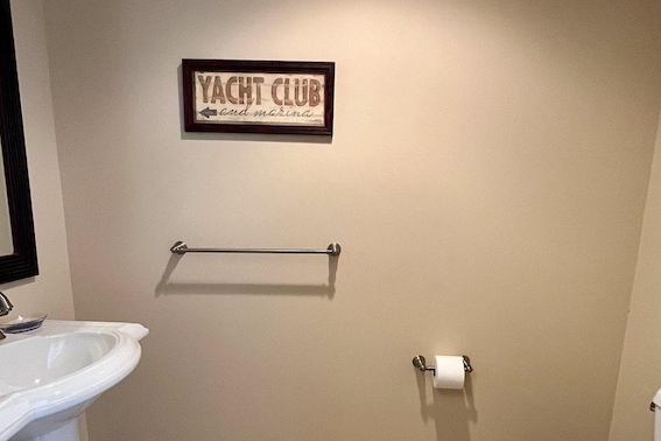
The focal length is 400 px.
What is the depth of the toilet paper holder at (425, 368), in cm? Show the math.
Opposite edges: (411, 363), (471, 364)
Actual size ≈ 24.1 cm
Apparent size = sqrt((471 - 411)^2 + (364 - 363)^2) = 60 px
Distance = focal length * actual size / apparent size = 400 * 24.1 / 60 = 160.7 cm
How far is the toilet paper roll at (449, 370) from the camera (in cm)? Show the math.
Opposite edges: (449, 355), (449, 390)
Actual size ≈ 13.3 cm
Apparent size = 390 - 355 = 35 px
Distance = focal length * actual size / apparent size = 400 * 13.3 / 35 = 152.0 cm
